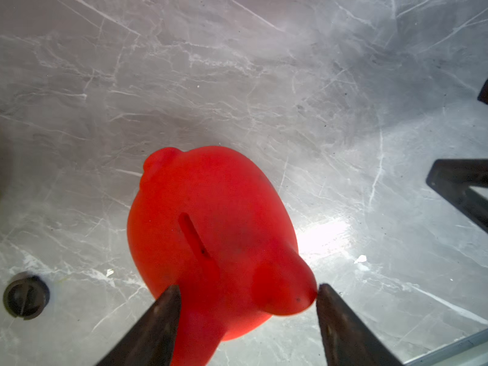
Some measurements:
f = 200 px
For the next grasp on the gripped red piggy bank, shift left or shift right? Left
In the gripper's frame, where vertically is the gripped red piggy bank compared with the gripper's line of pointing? 22 mm up
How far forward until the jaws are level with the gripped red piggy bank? 14 mm
